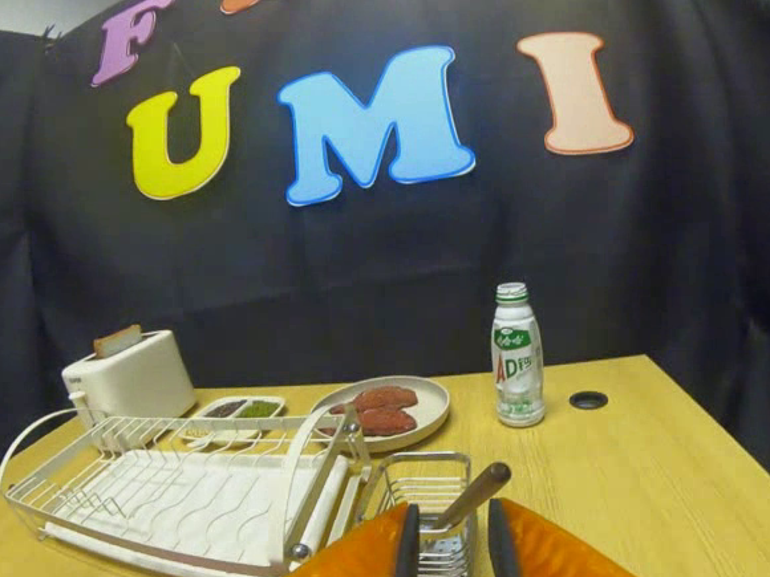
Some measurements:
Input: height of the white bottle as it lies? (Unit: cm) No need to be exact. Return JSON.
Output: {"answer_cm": 19}
